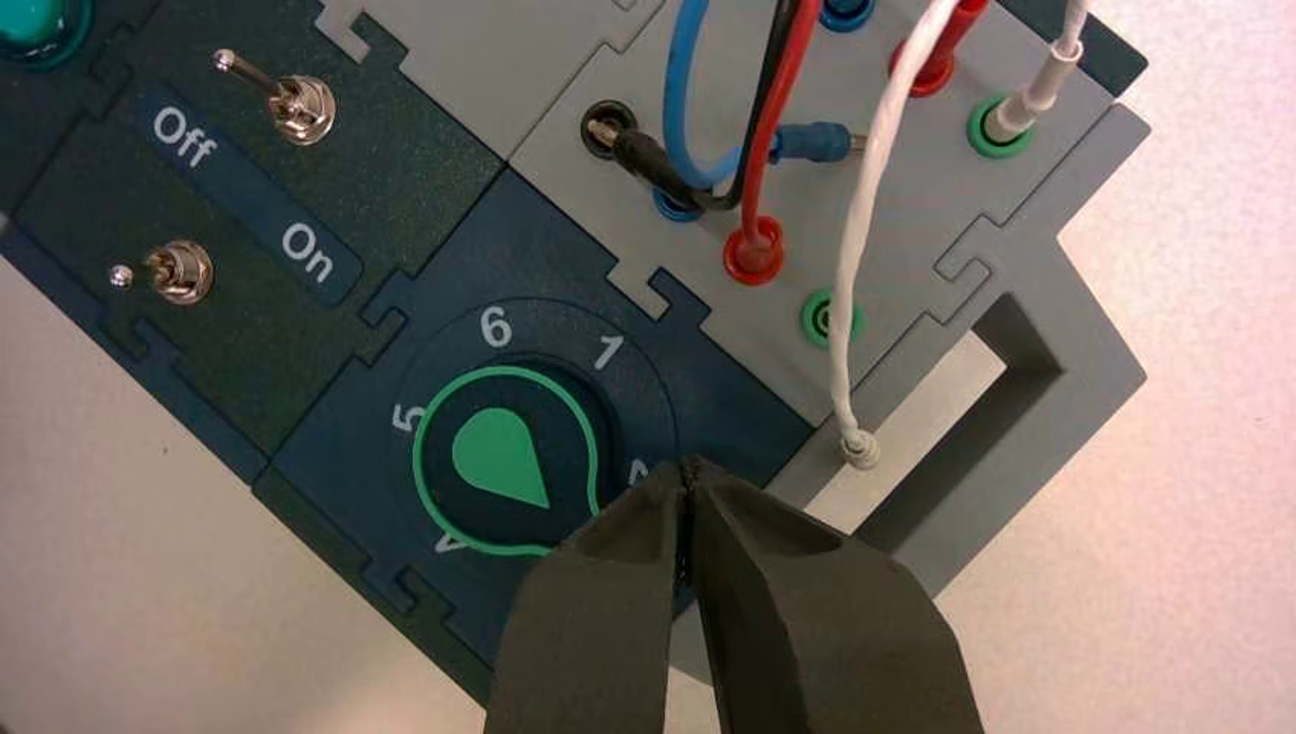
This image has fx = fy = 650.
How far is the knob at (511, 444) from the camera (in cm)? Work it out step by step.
Actual span ≈ 4.1 cm
Edges: (511, 364), (511, 554)
Apparent span = 554 − 364 = 190 px
Depth = focal length × actual span ÷ apparent span = 650 × 4.1 ÷ 190 = 14.0 cm
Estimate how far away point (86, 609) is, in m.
0.275
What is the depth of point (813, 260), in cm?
15.1
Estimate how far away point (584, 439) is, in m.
0.142
